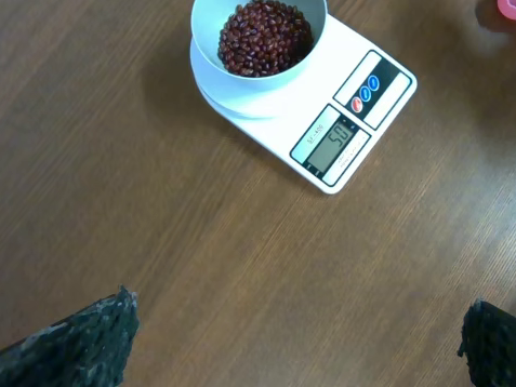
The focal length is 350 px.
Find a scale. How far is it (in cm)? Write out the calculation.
Pixel: (318, 120)
Edges: (251, 136), (337, 21)
Size in pixels = sqrt((337 - 251)^2 + (136 - 21)^2) = 144 px
True size ≈ 15.3 cm
Distance from the camera = focal length * true size / size in pixels = 350 * 15.3 / 144 = 37.2 cm
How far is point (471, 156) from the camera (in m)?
0.36
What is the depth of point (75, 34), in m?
0.41
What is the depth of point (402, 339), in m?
0.34
